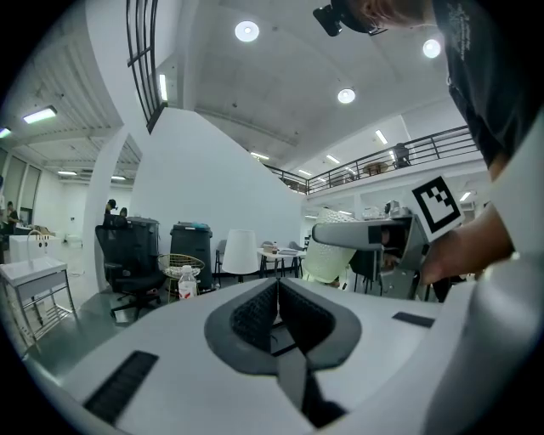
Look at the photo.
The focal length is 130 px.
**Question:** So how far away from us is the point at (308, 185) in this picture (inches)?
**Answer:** approx. 240.3in

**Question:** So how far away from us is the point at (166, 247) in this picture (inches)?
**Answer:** approx. 72.0in

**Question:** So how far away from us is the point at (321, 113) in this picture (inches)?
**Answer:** approx. 168.4in

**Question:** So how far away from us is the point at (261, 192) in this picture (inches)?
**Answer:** approx. 121.1in

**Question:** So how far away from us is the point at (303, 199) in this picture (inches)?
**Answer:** approx. 230.2in

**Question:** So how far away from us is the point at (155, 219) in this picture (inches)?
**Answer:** approx. 70.5in

